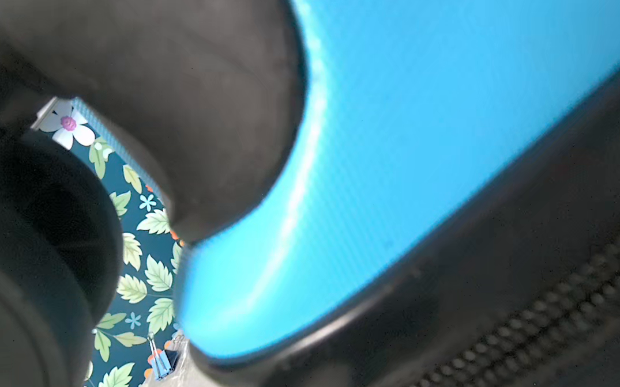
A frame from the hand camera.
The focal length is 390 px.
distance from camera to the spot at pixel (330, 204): 4.9 cm
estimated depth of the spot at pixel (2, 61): 5.8 cm
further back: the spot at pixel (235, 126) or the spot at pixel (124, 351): the spot at pixel (124, 351)
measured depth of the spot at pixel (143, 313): 69.2 cm
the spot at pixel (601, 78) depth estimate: 4.6 cm
